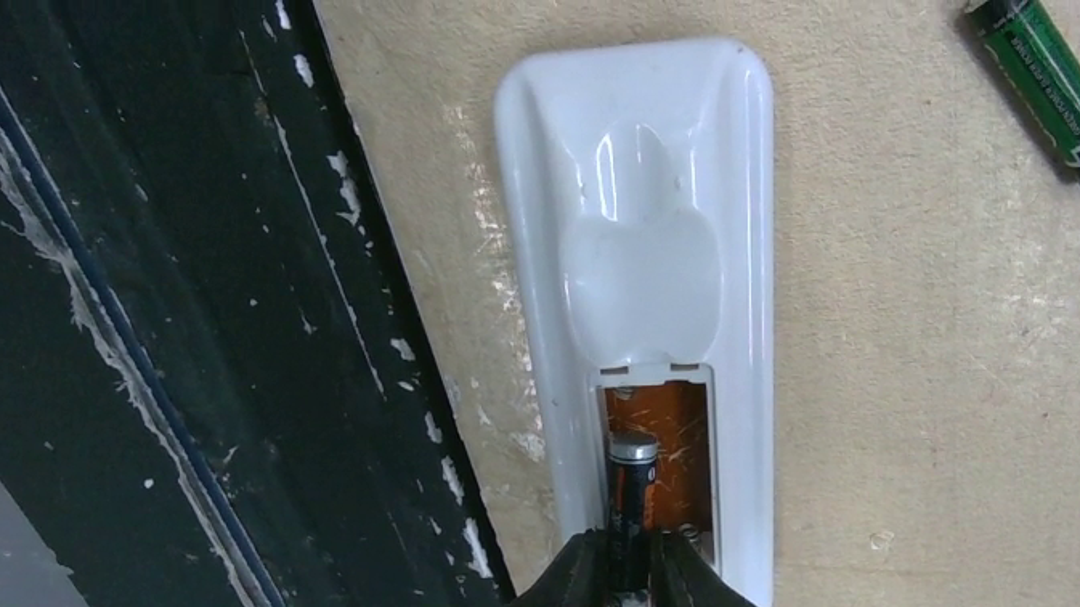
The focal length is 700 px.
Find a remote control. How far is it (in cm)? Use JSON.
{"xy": [636, 209], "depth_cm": 12.0}
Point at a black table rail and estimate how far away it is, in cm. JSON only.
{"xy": [186, 321], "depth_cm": 15.3}
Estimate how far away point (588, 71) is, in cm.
11.3
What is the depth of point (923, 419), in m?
0.160
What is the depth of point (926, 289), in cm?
14.6
